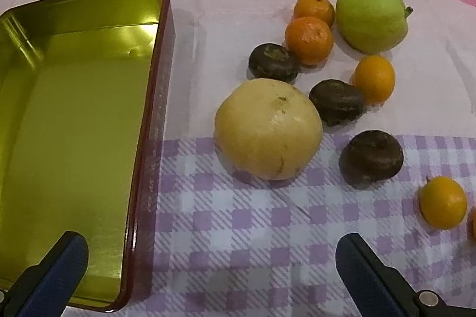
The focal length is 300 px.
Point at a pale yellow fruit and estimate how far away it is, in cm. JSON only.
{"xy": [267, 125], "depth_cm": 15.9}
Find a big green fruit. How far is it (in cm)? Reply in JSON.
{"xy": [372, 22], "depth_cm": 19.4}
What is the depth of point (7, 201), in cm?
19.0
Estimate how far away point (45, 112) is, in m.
0.22
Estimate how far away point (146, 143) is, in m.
0.16
